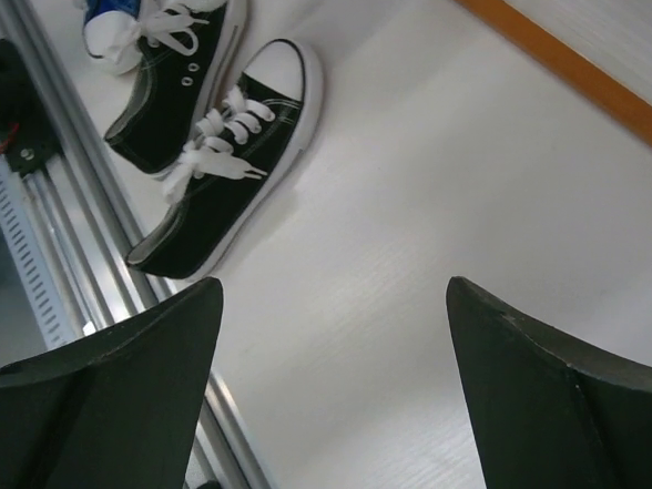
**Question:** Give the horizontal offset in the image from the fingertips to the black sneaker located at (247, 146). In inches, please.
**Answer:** left: 3.2

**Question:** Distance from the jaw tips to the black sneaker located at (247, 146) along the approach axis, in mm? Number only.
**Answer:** 226

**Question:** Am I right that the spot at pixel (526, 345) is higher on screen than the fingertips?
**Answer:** no

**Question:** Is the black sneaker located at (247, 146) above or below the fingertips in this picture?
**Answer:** above

